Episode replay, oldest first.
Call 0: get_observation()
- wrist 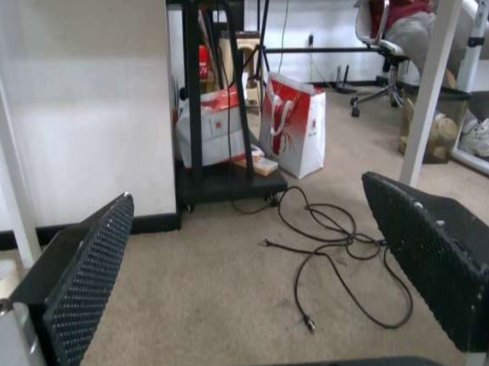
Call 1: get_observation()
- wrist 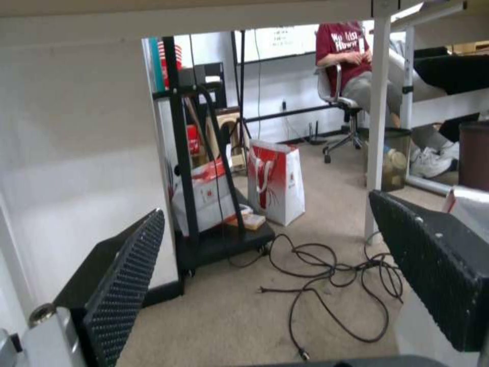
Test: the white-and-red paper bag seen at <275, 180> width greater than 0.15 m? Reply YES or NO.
YES

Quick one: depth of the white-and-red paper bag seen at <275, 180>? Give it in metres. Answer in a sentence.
It's 1.27 m away.

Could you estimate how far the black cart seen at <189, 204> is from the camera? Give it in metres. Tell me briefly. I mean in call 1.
Somewhere near 0.99 m.

